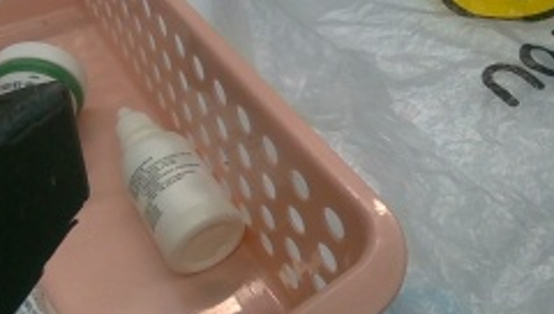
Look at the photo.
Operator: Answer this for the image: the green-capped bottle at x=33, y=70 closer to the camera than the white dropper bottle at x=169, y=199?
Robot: no
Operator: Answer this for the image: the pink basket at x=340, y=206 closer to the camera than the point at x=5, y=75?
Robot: yes
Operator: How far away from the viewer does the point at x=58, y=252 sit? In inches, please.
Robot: 7.8 inches
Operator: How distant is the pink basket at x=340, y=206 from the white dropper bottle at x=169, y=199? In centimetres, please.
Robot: 7.8 centimetres
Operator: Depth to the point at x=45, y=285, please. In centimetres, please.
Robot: 19.1 centimetres
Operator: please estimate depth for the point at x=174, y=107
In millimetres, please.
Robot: 211 millimetres
